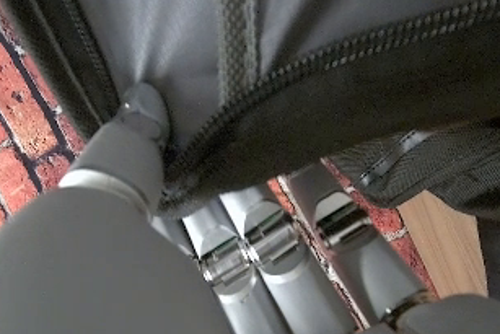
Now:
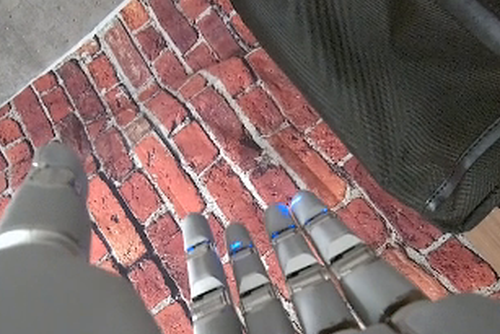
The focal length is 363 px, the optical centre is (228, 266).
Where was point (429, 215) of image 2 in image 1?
[361, 189]
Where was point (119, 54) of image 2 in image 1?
out of view
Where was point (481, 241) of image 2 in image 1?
hidden
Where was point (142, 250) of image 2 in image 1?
[52, 141]
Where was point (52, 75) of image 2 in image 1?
out of view
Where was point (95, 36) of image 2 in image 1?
out of view
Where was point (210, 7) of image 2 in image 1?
out of view
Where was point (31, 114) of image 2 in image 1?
out of view
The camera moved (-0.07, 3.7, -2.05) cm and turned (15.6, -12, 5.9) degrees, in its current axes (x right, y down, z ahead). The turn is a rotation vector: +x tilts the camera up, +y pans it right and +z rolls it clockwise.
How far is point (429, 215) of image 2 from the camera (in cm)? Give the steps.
In image 1: (361, 189)
Lens distortion: small, but non-square pixels can throw off triangulation
Depth ≈ 25.5 cm
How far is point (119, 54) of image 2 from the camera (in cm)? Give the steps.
In image 1: out of view, so can't triangulate
Depth ≈ 90.3 cm
